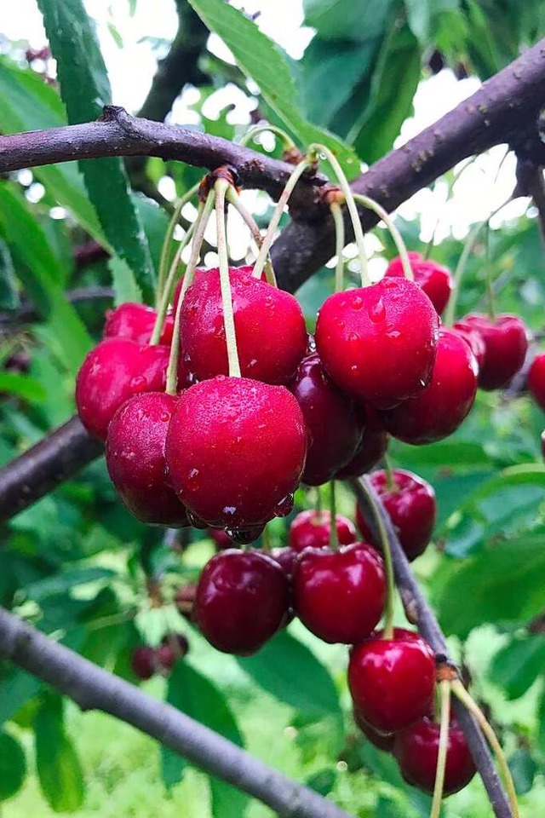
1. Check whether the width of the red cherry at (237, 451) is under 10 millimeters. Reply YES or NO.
NO
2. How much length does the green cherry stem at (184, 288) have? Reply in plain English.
I'd say 35 millimeters.
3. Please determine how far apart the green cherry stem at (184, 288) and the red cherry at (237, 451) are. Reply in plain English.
About 41 millimeters.
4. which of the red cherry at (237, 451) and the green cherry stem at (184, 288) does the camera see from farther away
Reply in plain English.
The green cherry stem is the farther one.
